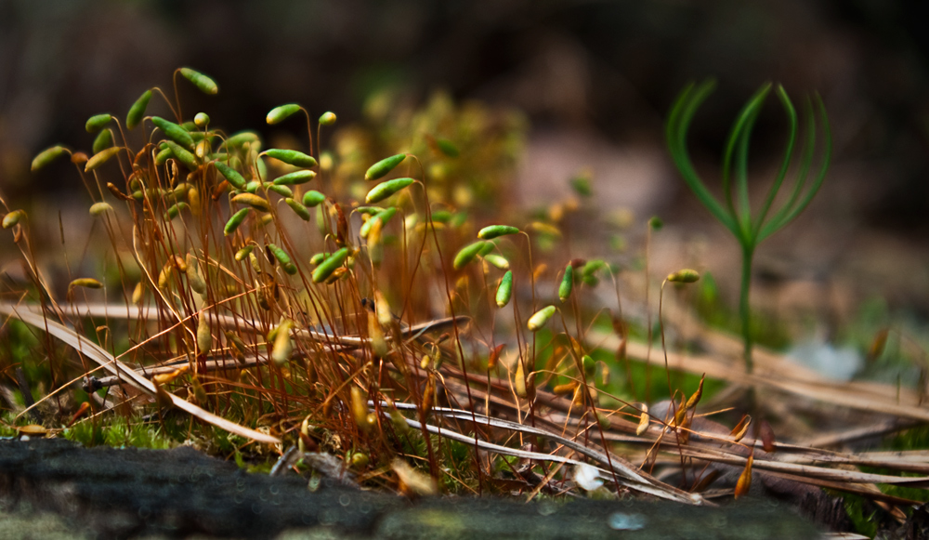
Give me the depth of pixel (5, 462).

93mm

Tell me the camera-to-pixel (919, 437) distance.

134mm

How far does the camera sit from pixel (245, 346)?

111mm

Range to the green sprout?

136mm

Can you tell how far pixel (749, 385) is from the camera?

139mm

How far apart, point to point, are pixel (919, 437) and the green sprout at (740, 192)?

54mm

